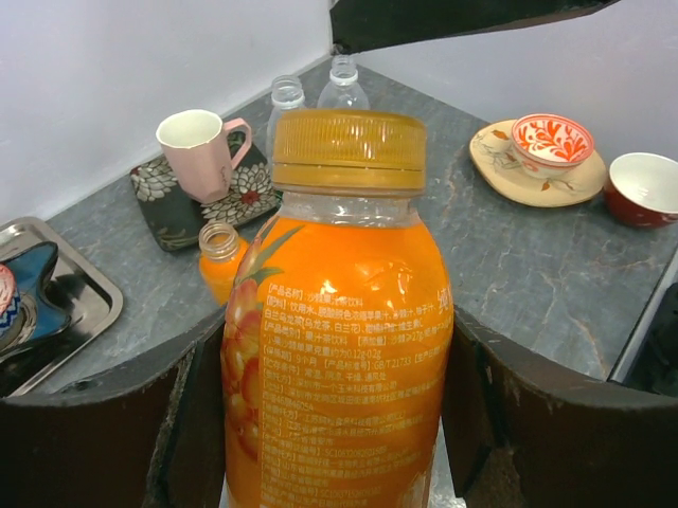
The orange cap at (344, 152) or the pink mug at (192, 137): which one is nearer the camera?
orange cap
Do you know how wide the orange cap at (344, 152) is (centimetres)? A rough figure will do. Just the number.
2
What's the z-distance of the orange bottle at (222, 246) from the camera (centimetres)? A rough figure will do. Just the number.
43
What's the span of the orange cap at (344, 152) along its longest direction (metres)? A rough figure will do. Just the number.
0.04
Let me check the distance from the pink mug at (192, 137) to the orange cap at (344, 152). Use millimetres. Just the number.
526
